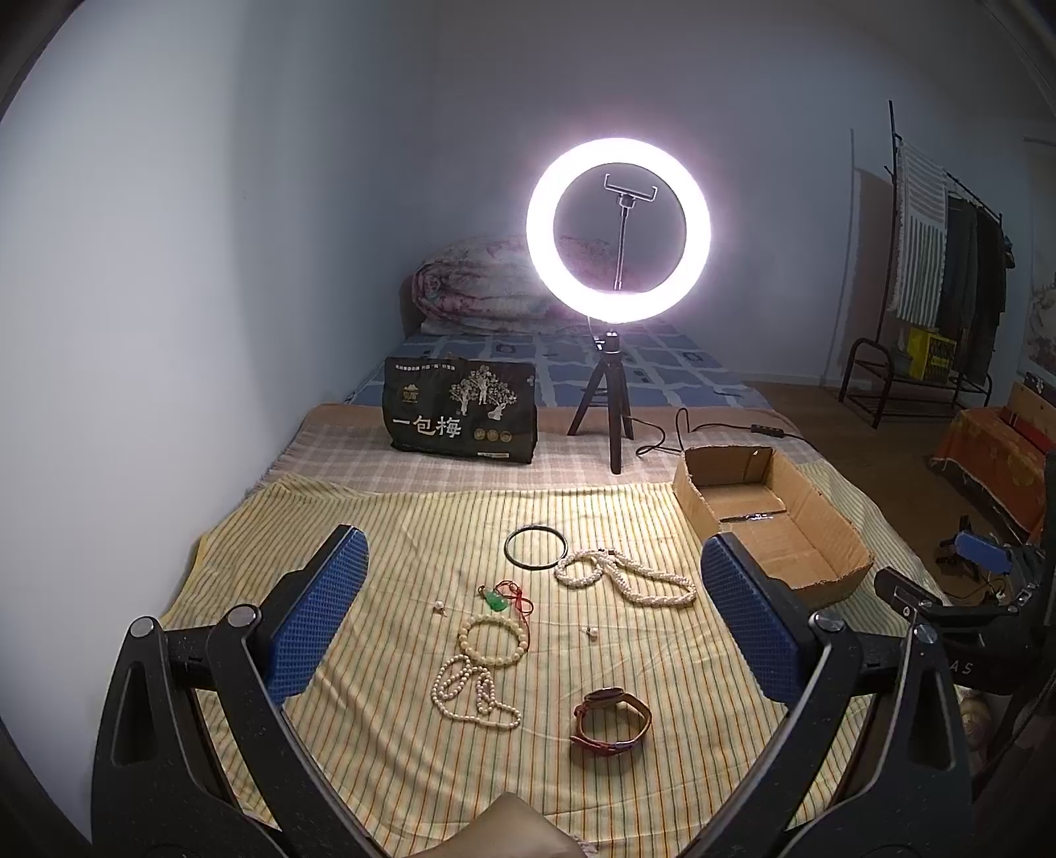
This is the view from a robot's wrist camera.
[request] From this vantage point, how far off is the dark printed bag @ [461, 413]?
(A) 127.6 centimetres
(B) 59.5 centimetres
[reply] B
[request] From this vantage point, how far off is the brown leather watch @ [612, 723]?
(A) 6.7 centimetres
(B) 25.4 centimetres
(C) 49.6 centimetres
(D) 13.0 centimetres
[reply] B
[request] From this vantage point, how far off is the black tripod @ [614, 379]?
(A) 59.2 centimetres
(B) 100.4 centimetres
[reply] A
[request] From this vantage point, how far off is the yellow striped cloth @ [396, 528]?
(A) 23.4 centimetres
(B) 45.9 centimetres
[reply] B
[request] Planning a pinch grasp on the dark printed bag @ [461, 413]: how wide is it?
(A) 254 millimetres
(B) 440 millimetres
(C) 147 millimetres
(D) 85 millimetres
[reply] C
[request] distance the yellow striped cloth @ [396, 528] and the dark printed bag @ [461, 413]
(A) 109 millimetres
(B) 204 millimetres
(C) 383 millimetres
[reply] B
